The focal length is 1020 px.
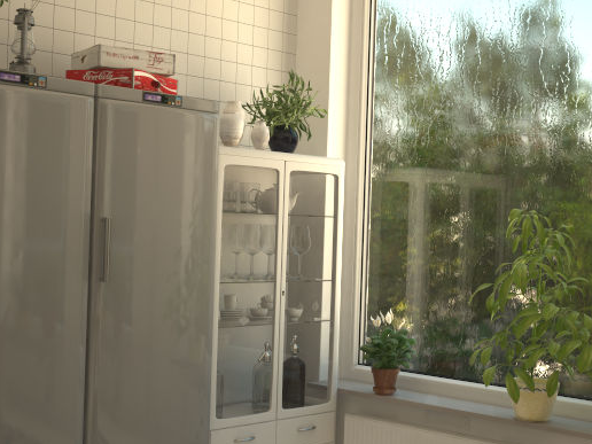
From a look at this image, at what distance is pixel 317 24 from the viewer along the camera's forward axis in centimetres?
499

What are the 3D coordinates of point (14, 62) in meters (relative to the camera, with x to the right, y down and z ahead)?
(-1.09, -0.62, 4.05)

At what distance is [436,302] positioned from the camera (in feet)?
15.2

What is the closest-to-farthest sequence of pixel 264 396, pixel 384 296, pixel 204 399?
pixel 204 399, pixel 264 396, pixel 384 296

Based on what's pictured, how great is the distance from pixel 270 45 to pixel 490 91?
1.15 m

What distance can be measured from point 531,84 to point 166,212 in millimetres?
1636

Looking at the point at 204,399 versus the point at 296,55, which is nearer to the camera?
the point at 204,399

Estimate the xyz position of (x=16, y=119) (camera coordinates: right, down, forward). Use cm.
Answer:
(-93, -34, 348)

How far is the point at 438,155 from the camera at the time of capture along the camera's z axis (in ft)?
15.2

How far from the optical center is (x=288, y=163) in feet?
14.6

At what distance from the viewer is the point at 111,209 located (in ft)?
12.3

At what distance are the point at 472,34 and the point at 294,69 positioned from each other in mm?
977

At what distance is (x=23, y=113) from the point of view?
3.50m

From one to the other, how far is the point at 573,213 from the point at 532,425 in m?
0.88

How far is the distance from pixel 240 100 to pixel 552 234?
1.68 meters

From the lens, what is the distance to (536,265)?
391cm

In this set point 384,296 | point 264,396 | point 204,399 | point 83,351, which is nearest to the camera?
point 83,351

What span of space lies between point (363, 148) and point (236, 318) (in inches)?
46.6

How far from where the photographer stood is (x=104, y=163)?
373 cm

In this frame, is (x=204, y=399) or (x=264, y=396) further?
(x=264, y=396)

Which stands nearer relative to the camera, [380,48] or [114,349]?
[114,349]

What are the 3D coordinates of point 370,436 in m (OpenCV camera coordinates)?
(0.33, 0.96, 4.53)

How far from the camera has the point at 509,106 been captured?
14.3 feet
